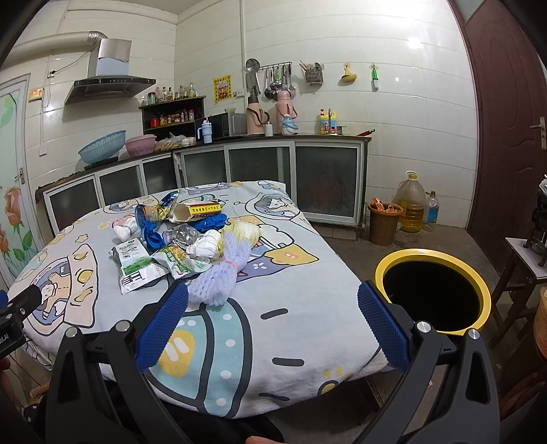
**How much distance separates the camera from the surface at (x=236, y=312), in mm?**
I'd say 228 millimeters.

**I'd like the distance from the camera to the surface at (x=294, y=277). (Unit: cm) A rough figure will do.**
Around 29 centimeters.

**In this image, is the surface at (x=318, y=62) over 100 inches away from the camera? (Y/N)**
N

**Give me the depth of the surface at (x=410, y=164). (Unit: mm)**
Roughly 1541 millimeters.

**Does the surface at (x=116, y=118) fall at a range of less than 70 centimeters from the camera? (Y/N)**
N

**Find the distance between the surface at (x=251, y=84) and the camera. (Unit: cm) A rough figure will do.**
Looks like 183 centimeters.

